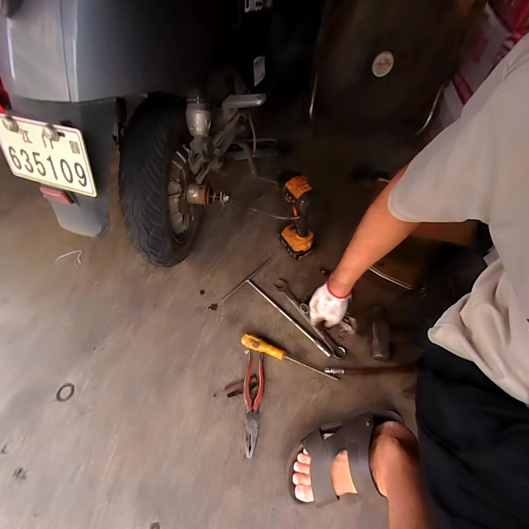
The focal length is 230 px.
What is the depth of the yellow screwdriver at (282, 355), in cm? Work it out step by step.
Edges: (241, 337), (337, 380)
True size across the view ~ 25.7 cm
Apparent size = sqrt((337 - 241)**2 + (380 - 337)**2) = 105 px
Depth = focal length * true size / apparent size = 230 * 25.7 / 105 = 56.3 cm
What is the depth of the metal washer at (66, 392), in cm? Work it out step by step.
Edges: (65, 383), (65, 402)
True size across the view ~ 4.5 cm
Apparent size = 402 - 383 = 19 px
Depth = focal length * true size / apparent size = 230 * 4.5 / 19 = 54.5 cm
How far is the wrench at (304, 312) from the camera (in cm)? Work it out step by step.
Edges: (276, 281), (344, 358)
True size across the view ~ 27.9 cm
Apparent size = sqrt((344 - 276)**2 + (358 - 281)**2) = 103 px
Depth = focal length * true size / apparent size = 230 * 27.9 / 103 = 62.3 cm
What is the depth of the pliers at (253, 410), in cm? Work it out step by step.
Edges: (250, 351), (250, 458)
True size across the view ~ 24.1 cm
Apparent size = 458 - 351 = 107 px
Depth = focal length * true size / apparent size = 230 * 24.1 / 107 = 51.8 cm
